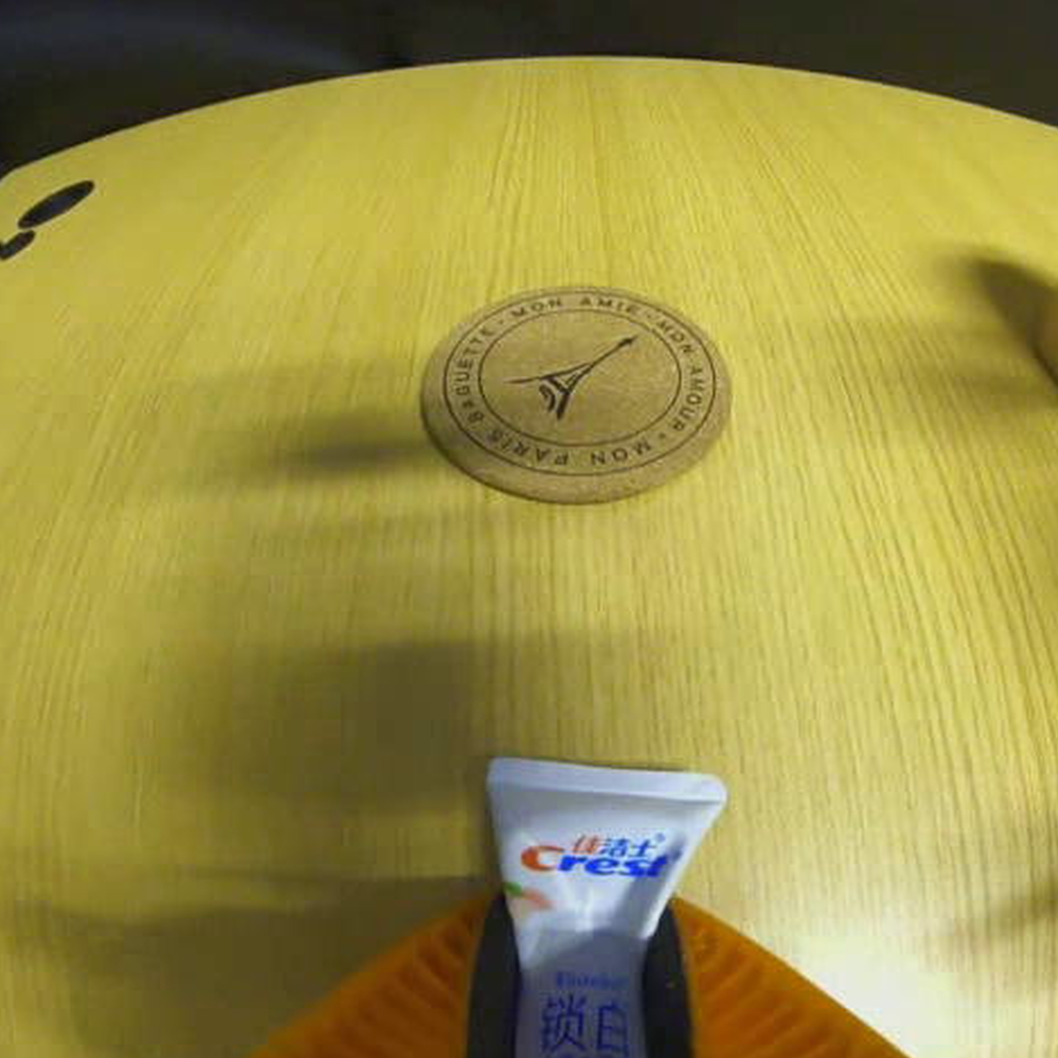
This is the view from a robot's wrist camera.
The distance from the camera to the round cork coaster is 19 cm.
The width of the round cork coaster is 9 cm.
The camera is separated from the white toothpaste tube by 13 cm.
